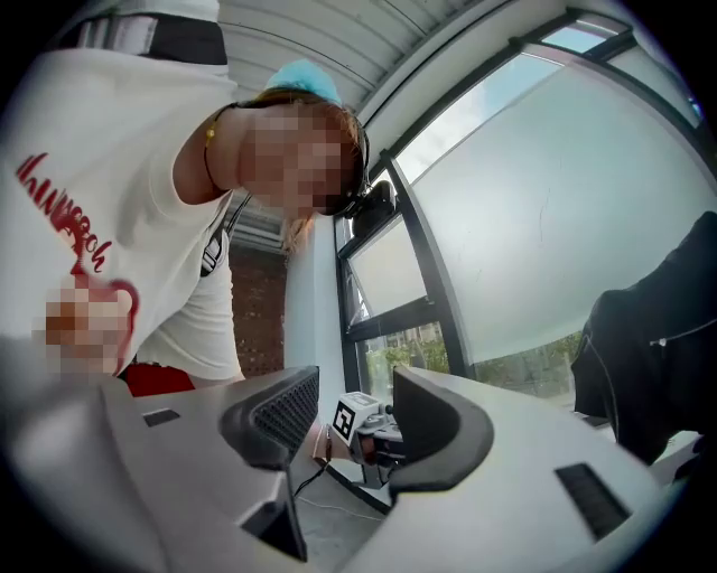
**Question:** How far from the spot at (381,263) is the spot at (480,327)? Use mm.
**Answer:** About 879 millimetres.

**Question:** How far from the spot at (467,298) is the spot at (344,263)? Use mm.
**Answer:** About 1214 millimetres.

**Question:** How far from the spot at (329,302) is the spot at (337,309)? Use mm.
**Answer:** About 97 millimetres.

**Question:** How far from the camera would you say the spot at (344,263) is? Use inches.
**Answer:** About 68 inches.

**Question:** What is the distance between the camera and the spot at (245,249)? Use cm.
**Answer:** Estimated at 229 centimetres.

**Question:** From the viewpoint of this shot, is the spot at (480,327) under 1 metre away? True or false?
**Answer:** true

